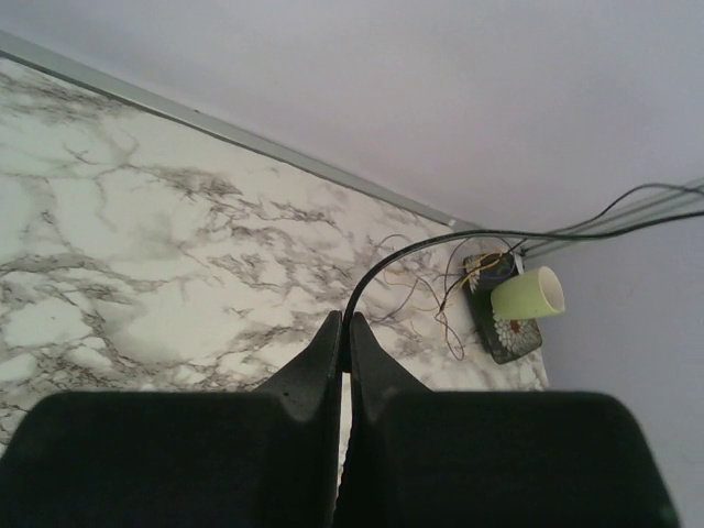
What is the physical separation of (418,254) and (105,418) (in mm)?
689

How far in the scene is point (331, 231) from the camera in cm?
59.6

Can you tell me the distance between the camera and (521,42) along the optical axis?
47.1 centimetres

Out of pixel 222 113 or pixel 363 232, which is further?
pixel 363 232

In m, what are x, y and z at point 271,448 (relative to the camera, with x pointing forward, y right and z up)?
(0.036, -0.007, -0.015)

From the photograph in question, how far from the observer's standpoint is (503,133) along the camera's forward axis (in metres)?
0.620

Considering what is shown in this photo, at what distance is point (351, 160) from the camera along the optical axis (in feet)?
2.160

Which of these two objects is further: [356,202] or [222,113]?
[356,202]

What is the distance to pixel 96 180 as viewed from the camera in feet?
1.347

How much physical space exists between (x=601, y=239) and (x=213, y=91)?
81.3 cm

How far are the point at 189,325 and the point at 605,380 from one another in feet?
2.655

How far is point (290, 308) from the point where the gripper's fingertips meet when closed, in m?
0.369

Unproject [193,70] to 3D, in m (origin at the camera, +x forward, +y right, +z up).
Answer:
(0.478, -0.178, 0.218)

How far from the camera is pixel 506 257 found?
853 mm

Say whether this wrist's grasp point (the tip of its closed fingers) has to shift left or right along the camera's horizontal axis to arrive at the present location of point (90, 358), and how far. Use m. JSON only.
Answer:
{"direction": "left", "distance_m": 0.215}

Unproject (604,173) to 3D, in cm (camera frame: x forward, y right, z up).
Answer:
(73.5, 43.5, 15.9)

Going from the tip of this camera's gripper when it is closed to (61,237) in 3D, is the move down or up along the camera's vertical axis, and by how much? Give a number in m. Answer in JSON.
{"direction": "up", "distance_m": 0.043}

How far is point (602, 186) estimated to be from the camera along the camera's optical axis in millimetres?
779

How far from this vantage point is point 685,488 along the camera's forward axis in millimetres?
728

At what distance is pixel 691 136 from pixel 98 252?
2.672ft

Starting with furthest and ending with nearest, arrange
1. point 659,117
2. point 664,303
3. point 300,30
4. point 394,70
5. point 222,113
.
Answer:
point 664,303
point 659,117
point 222,113
point 394,70
point 300,30

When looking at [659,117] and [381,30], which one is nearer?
[381,30]

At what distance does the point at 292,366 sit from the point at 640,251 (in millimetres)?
953

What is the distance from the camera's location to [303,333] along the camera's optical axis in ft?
1.676

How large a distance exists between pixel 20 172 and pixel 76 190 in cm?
4.3

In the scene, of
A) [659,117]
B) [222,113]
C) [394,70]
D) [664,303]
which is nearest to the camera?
[394,70]

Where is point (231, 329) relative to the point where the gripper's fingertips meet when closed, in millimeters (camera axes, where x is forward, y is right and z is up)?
(304, -120, -49)
